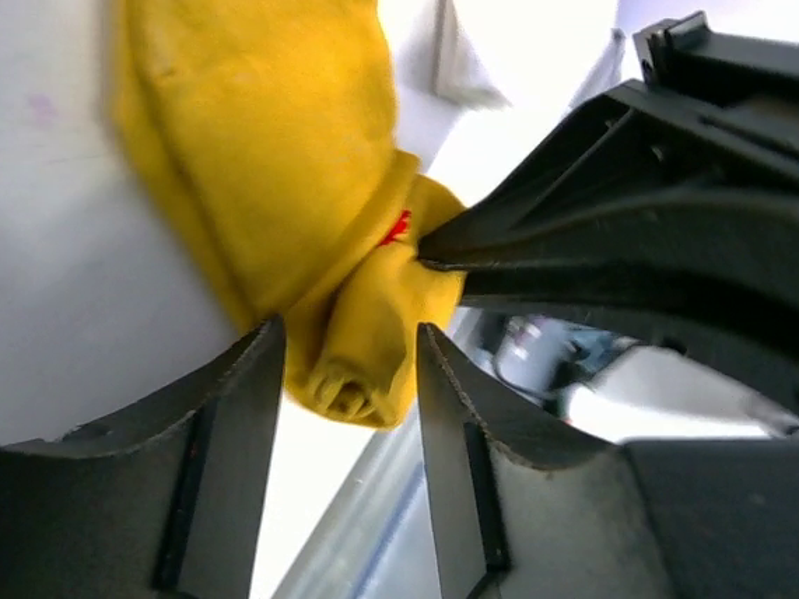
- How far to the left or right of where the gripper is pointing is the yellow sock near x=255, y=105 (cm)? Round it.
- 2 cm left
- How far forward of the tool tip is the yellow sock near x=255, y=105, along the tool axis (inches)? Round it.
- 1 in
